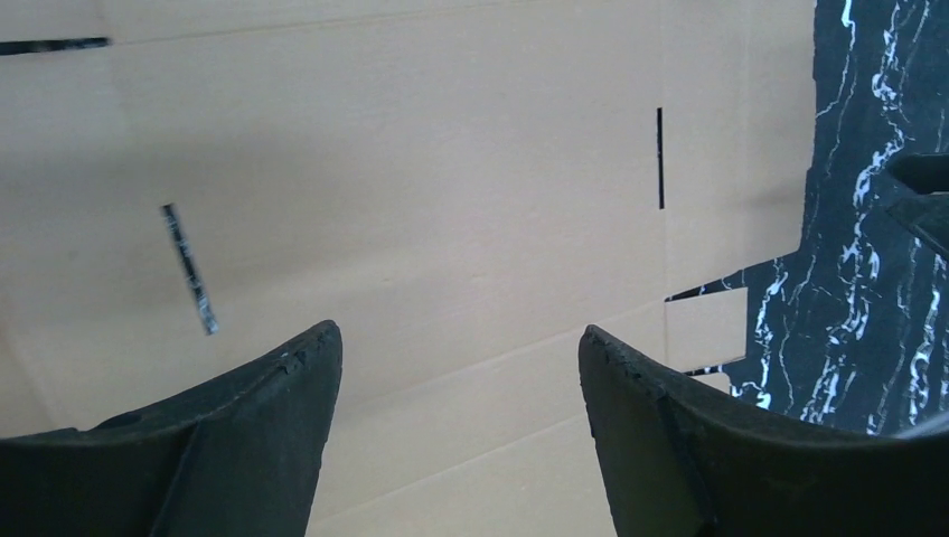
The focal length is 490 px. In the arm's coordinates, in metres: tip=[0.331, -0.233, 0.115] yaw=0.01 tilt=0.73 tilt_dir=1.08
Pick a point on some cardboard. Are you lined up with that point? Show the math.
Cardboard: at (393, 150)
Going straight down, the gripper lands at: (381, 263)
Error right in the image ~ 0.008 m
Error up in the image ~ 0.054 m
Image right, in the arm's axes = (cos(yaw), sin(yaw)) = (cos(0.01), sin(0.01)) = (1.000, 0.010)
Image up, in the arm's axes = (-sin(yaw), cos(yaw)) = (-0.010, 1.000)
Move = error right * image right + error up * image up = 0.008 * (1.000, 0.010) + 0.054 * (-0.010, 1.000) = (0.007, 0.054) m
Goal = tip + move = (0.331, -0.233) + (0.007, 0.054) = (0.338, -0.179) m
Length of the move = sqrt(0.007**2 + 0.054**2) = 0.054 m
Lined up (within 0.02 m)? 0.054 >= 0.02, so no
